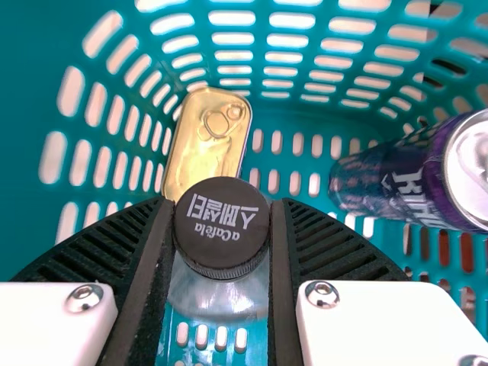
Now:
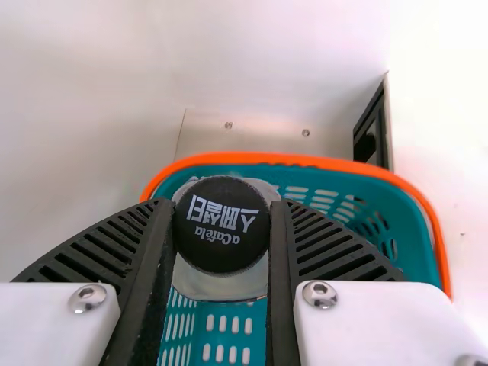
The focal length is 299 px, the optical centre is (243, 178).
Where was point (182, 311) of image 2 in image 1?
hidden
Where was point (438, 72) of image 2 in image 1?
out of view
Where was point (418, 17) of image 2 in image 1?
out of view
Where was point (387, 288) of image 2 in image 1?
on the gripper
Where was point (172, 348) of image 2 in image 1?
hidden
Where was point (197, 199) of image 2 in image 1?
moved
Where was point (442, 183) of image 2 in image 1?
out of view
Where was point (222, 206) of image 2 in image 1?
moved
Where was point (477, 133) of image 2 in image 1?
out of view
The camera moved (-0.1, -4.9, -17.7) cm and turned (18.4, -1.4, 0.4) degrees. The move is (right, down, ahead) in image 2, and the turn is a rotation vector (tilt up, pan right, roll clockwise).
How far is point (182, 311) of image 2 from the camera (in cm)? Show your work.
Match in image 1: hidden, so can't triangulate
Depth by eye ≈ 33.7 cm
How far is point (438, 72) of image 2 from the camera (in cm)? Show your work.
Match in image 1: out of view, so can't triangulate
Depth by eye ≈ 39.4 cm
